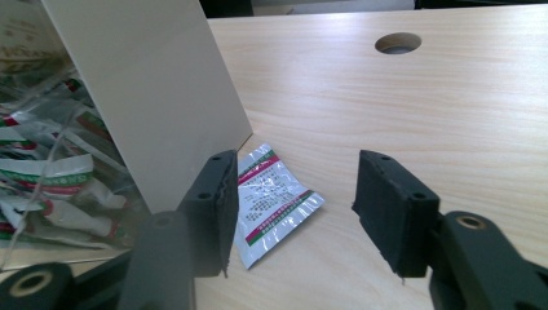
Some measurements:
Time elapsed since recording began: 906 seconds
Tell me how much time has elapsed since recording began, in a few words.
906 seconds
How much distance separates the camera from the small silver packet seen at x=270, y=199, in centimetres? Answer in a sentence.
From the viewpoint of this photo, the small silver packet seen at x=270, y=199 is 20.9 centimetres away.
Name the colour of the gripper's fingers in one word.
Black
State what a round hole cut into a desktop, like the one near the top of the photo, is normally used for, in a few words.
Passing cables through
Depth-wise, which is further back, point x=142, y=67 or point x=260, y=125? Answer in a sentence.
As for point x=142, y=67 and point x=260, y=125, the farther away is point x=260, y=125.
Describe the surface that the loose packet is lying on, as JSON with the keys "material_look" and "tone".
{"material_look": "wood grain", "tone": "light"}
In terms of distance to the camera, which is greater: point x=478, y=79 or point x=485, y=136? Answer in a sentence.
Of the pair point x=478, y=79 and point x=485, y=136, the one farther out is point x=478, y=79.
